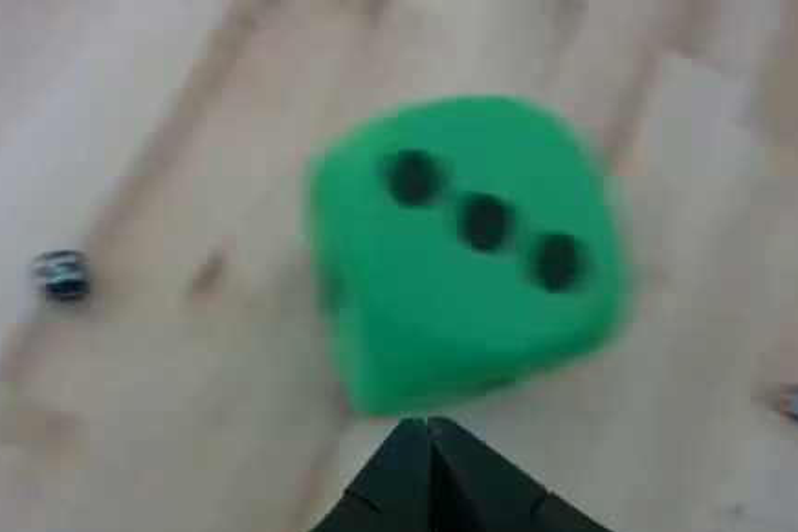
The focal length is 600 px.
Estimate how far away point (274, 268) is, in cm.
22.6
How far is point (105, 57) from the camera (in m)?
0.24
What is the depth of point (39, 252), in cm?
21.6
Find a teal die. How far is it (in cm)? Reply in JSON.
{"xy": [468, 255], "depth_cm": 14.9}
